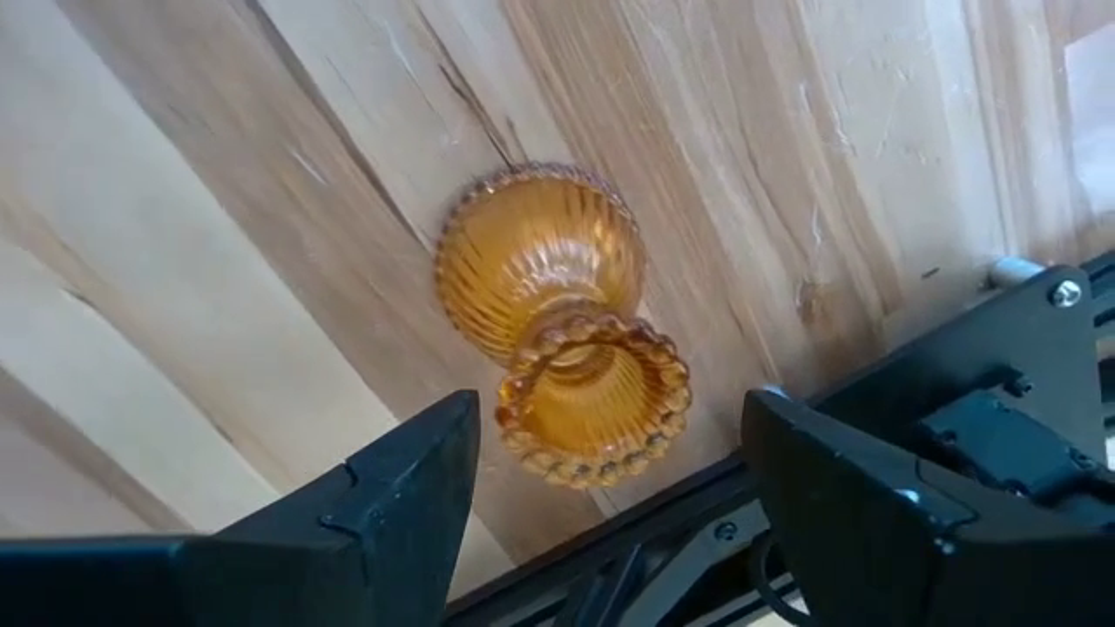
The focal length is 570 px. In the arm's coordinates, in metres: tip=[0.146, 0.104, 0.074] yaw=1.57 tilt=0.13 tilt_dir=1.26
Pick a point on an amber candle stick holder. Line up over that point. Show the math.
Amber candle stick holder: at (540, 267)
Going straight down, the gripper lands at: (608, 372)
Offset right in the picture ~ -0.012 m
Offset up in the picture ~ 0.013 m
Picture right, in the arm's axes = (cos(yaw), sin(yaw)) = (cos(1.57), sin(1.57)) = (0.001, 1.000)
Picture up, in the arm's axes = (-sin(yaw), cos(yaw)) = (-1.000, 0.001)
Move = offset right * picture right + offset up * picture up = -0.012 * (0.001, 1.000) + 0.013 * (-1.000, 0.001) = (-0.013, -0.012) m
New position = tip + move = (0.146, 0.104) + (-0.013, -0.012) = (0.133, 0.092) m
Distance to move = sqrt((-0.013)**2 + (-0.012)**2) = 0.018 m
Lined up to begin with (within 0.02 m)? 0.018 < 0.02, so yes
